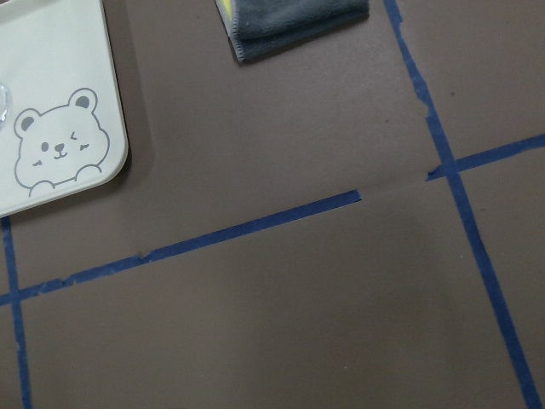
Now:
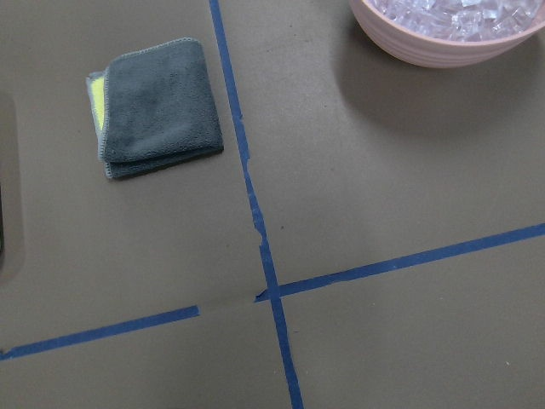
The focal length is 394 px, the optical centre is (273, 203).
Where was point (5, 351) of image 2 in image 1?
[143, 255]
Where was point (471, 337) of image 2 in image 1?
out of view
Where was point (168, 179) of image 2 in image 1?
[306, 55]
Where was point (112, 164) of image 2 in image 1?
[244, 41]
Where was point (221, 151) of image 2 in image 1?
[367, 17]
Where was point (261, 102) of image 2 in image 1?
out of view
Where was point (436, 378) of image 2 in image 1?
out of view
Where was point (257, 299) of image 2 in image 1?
[430, 177]
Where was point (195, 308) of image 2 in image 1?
[355, 192]
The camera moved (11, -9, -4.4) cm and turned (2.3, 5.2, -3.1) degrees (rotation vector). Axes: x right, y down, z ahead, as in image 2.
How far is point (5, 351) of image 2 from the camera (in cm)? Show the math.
Same point in image 1: (143, 255)
Lens distortion: small
Without the rotation = (143, 255) rotated by (-2.3, -5.2, 3.1) degrees = (98, 265)
Disparity in x = 98 - 5 = 93 px
Pixels from centre = 98 - 273 = -175 px
Depth = (focal length × move right - pixels from centre × move ahead) / disparity = (394 × 11 - (-175) × (-4.4)) / 93 = (4334 - 770) / 93 = 3564 / 93 = 38.3 cm
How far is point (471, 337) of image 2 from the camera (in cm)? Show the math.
Same point in image 1: out of view, so can't triangulate
Depth by eye ≈ 34.0 cm
